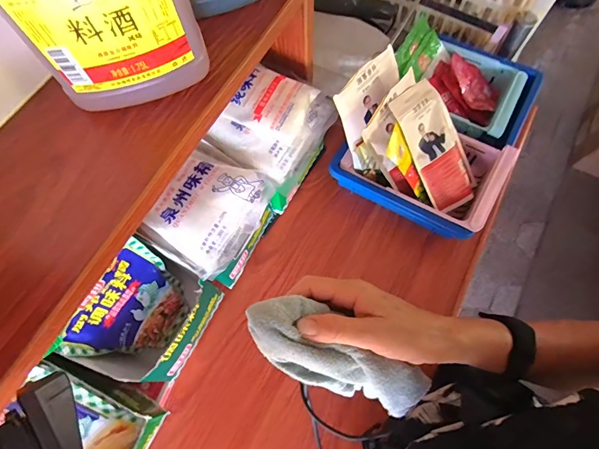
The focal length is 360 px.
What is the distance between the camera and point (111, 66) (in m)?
0.304

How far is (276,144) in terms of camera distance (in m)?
0.486

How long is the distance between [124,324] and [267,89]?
1.192ft

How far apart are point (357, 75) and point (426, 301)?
365mm

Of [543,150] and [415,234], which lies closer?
[415,234]

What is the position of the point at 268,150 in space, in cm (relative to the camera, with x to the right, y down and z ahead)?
(-4.2, -9.9, 48.3)

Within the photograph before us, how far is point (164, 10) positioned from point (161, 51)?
0.116 ft

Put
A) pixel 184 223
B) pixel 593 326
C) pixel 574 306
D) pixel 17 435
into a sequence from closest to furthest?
pixel 17 435 → pixel 593 326 → pixel 184 223 → pixel 574 306

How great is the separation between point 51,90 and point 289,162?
278mm

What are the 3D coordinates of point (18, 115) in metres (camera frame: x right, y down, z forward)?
(-0.281, -0.109, 0.357)

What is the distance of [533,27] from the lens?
62.5 centimetres

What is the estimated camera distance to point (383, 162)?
0.547 meters

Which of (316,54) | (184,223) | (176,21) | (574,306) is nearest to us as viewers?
(176,21)

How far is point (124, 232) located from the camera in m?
0.319

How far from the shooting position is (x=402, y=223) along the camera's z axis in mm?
605

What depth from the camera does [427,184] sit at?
551mm

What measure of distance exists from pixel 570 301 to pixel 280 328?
146.9cm

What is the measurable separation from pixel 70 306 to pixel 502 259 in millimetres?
1438

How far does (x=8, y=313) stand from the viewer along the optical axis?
0.929 feet

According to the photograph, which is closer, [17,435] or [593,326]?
[17,435]

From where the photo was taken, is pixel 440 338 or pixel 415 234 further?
pixel 415 234

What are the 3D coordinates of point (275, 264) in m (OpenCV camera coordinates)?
(-0.039, 0.065, 0.585)

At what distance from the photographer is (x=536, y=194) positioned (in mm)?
1497
